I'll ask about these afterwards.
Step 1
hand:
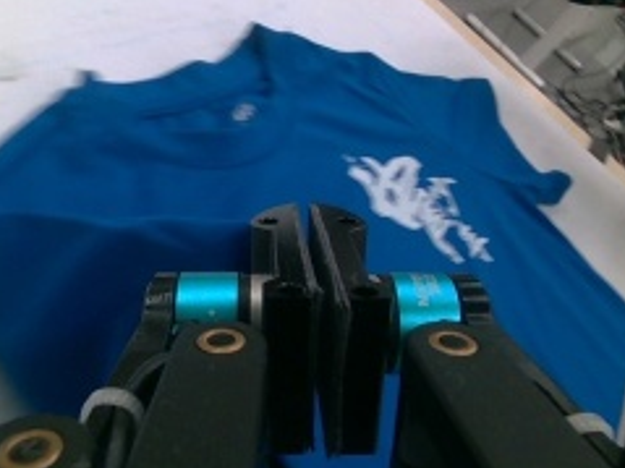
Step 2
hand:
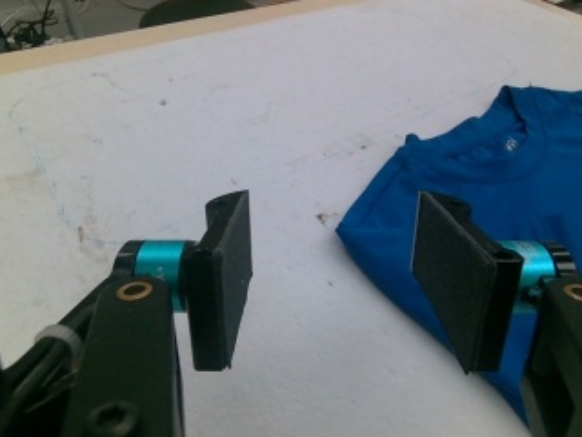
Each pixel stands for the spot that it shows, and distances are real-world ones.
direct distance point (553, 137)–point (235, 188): 245 millimetres
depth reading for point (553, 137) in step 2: 295 millimetres
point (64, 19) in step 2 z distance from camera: 1483 millimetres
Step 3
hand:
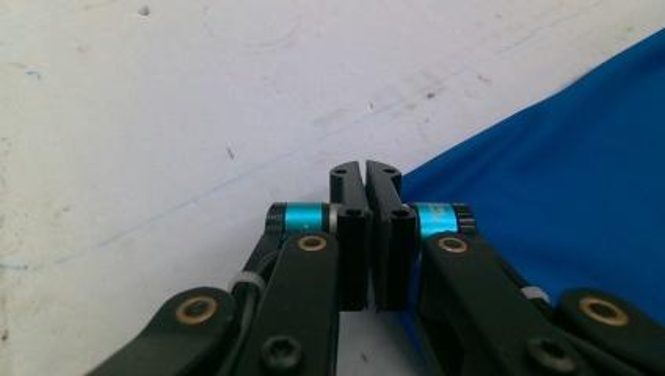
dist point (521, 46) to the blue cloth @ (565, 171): 81 millimetres
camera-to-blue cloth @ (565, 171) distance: 143 millimetres
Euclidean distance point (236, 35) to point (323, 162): 86 millimetres
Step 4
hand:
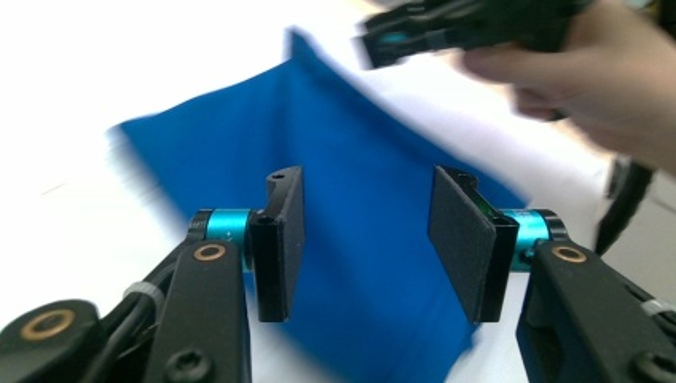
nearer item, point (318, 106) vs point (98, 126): point (98, 126)
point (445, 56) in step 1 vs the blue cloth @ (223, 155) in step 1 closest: the blue cloth @ (223, 155) in step 1
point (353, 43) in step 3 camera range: 174 millimetres
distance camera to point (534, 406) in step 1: 65 millimetres
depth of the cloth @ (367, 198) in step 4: 224 millimetres
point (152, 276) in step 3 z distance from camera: 112 millimetres
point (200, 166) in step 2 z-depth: 248 millimetres
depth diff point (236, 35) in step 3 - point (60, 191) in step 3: 47 millimetres
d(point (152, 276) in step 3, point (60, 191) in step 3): 50 millimetres
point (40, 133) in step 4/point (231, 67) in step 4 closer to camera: point (40, 133) in step 4
